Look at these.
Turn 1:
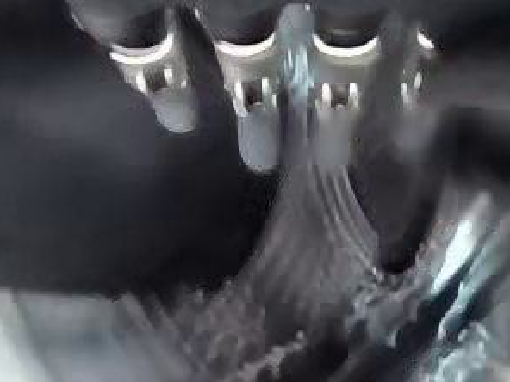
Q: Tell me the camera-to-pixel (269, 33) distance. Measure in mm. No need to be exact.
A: ~105 mm
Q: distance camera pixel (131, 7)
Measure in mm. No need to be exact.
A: ~91 mm
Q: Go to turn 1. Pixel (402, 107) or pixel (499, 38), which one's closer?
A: pixel (499, 38)
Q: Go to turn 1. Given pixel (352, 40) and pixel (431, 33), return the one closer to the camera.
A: pixel (431, 33)
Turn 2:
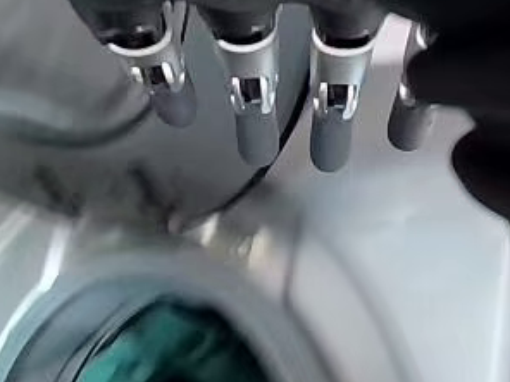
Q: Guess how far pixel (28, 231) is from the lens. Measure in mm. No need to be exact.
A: ~434 mm
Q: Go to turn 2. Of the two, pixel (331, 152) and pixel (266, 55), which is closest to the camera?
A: pixel (266, 55)
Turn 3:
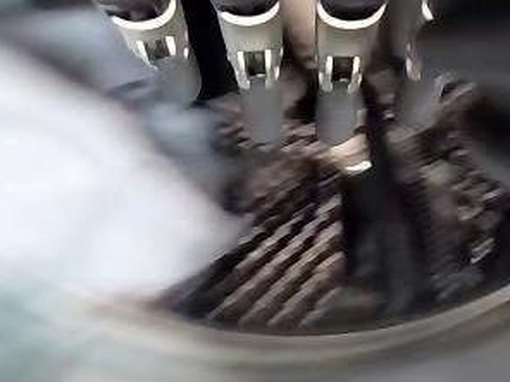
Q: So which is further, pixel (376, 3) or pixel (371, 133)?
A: pixel (371, 133)
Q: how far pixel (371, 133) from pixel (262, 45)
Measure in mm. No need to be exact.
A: ~78 mm
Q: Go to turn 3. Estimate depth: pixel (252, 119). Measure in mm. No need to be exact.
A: ~155 mm
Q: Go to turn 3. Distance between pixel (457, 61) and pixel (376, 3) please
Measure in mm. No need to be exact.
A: ~49 mm
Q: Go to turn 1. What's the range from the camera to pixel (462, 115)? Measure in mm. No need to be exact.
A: ~81 mm
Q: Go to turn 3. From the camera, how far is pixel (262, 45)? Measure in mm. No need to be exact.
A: ~133 mm
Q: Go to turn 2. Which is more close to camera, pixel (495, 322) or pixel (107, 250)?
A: pixel (495, 322)
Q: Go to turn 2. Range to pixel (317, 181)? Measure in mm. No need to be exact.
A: ~306 mm
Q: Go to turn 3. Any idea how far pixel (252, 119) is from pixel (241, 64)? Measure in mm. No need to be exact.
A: ~20 mm
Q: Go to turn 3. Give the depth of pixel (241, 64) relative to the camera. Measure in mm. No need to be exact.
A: ~139 mm
